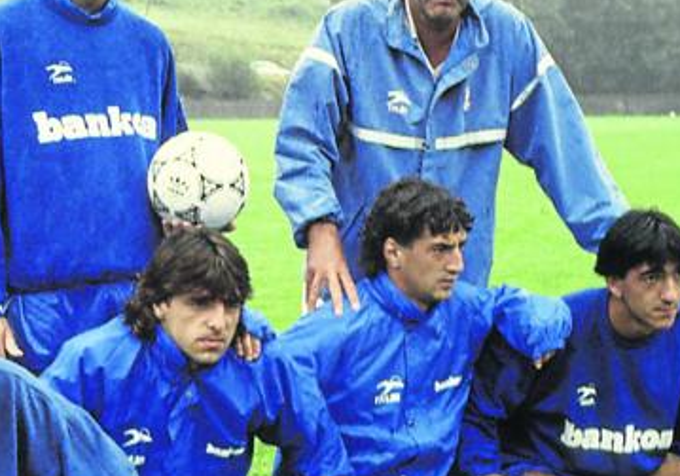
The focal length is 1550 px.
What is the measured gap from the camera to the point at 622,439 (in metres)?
5.06

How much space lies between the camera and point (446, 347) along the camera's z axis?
4900mm

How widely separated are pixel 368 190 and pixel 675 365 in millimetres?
1178

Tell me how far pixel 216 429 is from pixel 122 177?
2.88 ft

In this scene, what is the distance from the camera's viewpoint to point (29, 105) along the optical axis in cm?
473

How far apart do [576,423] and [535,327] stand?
42cm

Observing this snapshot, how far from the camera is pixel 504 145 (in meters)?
5.56

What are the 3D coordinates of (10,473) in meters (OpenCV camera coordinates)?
(-0.83, 0.59, 3.94)

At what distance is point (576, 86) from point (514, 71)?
67.6 meters

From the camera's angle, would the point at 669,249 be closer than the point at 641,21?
Yes

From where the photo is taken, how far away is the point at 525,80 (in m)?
5.41

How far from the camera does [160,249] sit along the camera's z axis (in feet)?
14.4

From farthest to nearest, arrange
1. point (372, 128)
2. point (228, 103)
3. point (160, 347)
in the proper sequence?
point (228, 103)
point (372, 128)
point (160, 347)

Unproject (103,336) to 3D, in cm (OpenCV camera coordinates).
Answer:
(-67, 28, 438)

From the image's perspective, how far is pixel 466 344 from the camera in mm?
4969

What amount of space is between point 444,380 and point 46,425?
143cm

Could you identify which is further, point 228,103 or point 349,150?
point 228,103

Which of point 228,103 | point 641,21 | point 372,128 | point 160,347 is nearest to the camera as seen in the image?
point 160,347

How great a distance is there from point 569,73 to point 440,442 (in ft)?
227

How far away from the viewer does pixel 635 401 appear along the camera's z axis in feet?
16.6

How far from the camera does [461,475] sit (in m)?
5.08

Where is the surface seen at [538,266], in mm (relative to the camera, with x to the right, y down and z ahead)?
(1794, 256, 13992)
